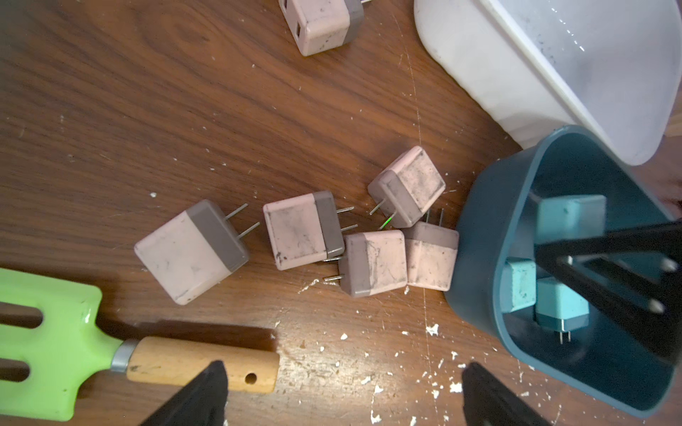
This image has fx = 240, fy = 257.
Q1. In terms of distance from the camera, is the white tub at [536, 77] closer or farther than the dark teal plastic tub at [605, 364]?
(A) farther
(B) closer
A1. B

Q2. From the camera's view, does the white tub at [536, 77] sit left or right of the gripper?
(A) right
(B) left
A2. A

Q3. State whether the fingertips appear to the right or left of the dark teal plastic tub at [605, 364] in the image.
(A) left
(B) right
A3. A

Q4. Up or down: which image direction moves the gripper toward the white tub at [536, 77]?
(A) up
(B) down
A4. A

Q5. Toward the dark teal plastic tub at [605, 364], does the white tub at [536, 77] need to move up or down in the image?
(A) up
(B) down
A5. B

